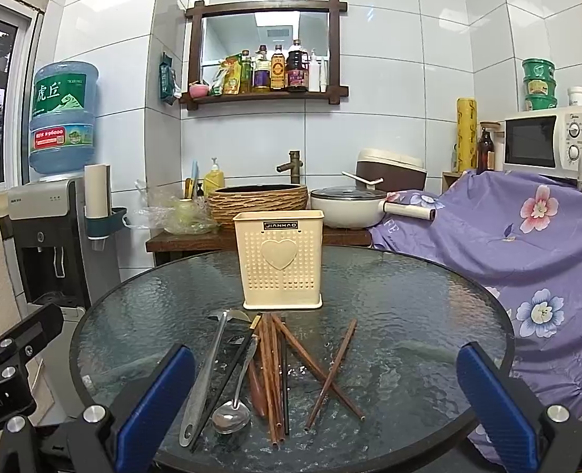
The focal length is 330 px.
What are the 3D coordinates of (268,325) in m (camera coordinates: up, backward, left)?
(-0.133, -0.471, 0.035)

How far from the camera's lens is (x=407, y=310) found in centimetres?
51.3

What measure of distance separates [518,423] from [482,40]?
72.36 inches

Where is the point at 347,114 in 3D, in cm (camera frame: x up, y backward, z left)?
(58.4, -145.3, -26.1)

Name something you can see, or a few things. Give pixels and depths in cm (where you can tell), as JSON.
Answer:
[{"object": "spoon", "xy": [234, 409], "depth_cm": 29.3}, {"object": "ladle", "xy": [204, 377], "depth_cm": 34.8}, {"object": "cream holder", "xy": [278, 258], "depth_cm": 52.4}, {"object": "glass desk", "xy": [430, 311]}]

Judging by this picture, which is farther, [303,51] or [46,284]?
[303,51]

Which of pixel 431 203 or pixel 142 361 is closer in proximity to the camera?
pixel 142 361

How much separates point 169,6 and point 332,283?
1.35 metres

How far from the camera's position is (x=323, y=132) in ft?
4.83

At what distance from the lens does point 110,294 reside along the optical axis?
0.62 metres

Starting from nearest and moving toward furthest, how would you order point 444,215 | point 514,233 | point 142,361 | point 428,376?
point 428,376 → point 142,361 → point 514,233 → point 444,215

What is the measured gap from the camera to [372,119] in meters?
1.46

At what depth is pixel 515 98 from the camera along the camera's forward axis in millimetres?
1072

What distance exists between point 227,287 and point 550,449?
0.64 m

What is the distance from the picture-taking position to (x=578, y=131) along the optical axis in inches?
26.11

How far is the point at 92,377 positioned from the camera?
340 millimetres

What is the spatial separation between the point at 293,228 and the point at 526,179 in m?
0.92

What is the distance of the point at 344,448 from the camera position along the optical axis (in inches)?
9.61
